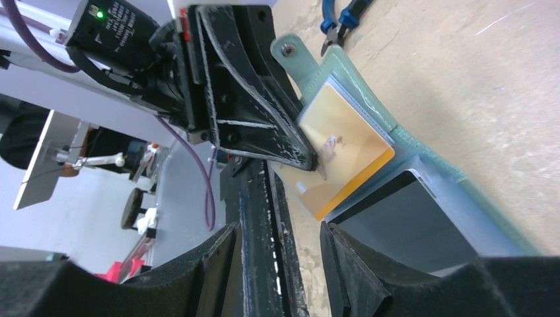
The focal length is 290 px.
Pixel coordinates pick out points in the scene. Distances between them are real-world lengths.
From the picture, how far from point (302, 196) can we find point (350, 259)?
0.12m

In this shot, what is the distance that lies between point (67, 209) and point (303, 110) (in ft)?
10.16

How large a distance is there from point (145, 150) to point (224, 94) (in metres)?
1.65

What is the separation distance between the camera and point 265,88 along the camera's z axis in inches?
7.37

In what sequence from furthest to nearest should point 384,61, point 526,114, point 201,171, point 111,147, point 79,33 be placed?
point 111,147 → point 201,171 → point 384,61 → point 79,33 → point 526,114

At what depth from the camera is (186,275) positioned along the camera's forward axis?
0.07 meters

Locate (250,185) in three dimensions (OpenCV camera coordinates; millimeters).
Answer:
(-54, 38, 450)

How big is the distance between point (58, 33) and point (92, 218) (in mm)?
2846

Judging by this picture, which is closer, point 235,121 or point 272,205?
point 235,121

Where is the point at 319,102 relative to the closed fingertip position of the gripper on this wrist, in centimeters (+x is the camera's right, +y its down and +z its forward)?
(2.2, -7.0, 1.8)

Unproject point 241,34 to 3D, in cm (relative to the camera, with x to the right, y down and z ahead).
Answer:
(-3.0, -8.9, 19.9)

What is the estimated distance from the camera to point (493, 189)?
184 mm

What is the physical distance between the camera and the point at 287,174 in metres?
0.21

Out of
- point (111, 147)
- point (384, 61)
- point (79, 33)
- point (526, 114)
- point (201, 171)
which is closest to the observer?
point (526, 114)

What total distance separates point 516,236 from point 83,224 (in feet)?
10.18

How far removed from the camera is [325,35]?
41.2 centimetres

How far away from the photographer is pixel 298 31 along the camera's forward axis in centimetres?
49.2

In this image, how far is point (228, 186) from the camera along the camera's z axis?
1.663 feet

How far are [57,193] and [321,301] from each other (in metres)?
3.10

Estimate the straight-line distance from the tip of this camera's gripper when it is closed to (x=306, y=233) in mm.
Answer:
180

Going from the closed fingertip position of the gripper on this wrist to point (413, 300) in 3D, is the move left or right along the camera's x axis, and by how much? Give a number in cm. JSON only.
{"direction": "right", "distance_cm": 2.3}

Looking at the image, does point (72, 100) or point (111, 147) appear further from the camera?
point (111, 147)

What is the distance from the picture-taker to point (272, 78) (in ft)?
0.64

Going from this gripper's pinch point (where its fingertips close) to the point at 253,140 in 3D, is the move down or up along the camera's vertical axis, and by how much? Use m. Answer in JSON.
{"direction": "up", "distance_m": 0.052}

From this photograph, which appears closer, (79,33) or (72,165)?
(79,33)

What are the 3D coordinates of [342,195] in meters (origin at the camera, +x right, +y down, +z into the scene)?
(0.035, 0.020, 0.174)

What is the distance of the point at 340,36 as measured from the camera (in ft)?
1.18
